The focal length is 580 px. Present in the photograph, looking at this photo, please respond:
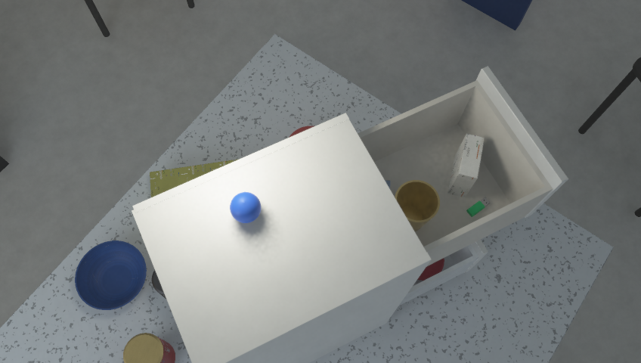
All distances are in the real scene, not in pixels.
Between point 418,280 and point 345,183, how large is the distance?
1.715 ft

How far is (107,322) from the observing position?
3.952 feet

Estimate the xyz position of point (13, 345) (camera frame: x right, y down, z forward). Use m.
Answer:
(-0.623, 0.332, 1.186)

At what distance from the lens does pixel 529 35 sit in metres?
2.500

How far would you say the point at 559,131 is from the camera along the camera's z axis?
2.324 m

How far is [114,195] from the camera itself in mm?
2203

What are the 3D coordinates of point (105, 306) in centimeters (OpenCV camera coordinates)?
(-43.7, 25.4, 118.7)

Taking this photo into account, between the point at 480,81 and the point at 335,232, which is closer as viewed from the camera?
the point at 335,232

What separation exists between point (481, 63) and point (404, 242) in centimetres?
187.6

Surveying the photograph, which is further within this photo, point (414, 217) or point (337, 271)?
point (414, 217)

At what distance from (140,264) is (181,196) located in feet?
1.702

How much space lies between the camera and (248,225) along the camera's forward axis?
0.757 metres

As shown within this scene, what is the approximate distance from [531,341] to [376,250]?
2.055 ft

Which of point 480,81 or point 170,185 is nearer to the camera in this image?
point 480,81

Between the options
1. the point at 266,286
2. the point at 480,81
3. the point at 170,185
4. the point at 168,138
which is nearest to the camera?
the point at 266,286

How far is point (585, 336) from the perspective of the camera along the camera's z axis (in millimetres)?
2018

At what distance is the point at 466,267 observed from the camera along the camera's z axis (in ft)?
3.863

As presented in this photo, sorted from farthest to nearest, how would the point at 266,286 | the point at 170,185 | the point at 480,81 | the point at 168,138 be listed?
1. the point at 168,138
2. the point at 170,185
3. the point at 480,81
4. the point at 266,286

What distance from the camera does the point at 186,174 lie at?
1.273 metres

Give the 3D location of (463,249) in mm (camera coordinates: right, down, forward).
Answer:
(285, 136, 1160)

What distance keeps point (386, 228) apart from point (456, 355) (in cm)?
55.3

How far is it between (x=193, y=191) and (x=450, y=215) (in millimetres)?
411

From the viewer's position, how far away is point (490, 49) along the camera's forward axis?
8.108ft
